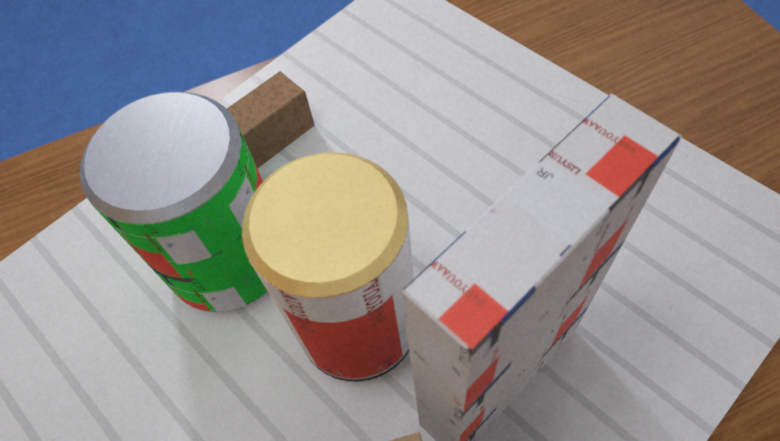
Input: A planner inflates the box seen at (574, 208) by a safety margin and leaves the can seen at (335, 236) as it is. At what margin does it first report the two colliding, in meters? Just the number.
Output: 0.03
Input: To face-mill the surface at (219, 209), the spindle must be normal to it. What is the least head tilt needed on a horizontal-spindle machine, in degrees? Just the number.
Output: 0
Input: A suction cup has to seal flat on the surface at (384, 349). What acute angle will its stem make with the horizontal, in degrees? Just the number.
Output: 0
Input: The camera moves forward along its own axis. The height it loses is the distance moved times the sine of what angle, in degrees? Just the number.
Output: 59
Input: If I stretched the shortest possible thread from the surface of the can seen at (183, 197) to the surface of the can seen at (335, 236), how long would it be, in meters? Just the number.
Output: 0.02
